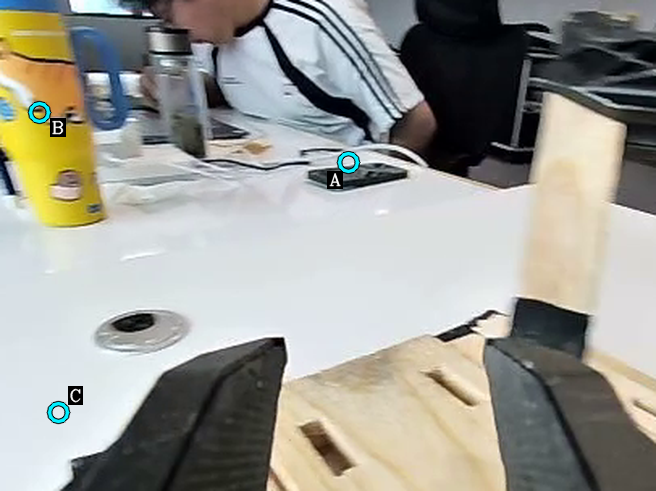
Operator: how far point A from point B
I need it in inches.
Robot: Going straight from point A to point B covers 19 inches.
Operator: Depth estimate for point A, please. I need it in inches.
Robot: In this image, the depth of point A is roughly 35 inches.
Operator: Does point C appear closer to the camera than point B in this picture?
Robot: yes
